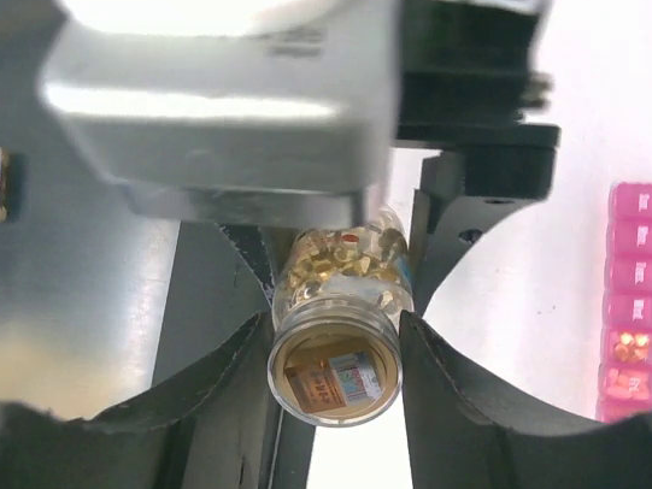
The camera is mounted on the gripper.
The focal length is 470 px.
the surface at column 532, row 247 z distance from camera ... 389 millimetres.
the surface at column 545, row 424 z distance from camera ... 63 millimetres.
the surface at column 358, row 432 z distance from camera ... 405 millimetres.
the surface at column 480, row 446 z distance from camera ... 59 millimetres.
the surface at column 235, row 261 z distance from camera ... 444 millimetres.
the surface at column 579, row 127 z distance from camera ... 392 millimetres.
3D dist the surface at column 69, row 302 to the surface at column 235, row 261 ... 187 millimetres.
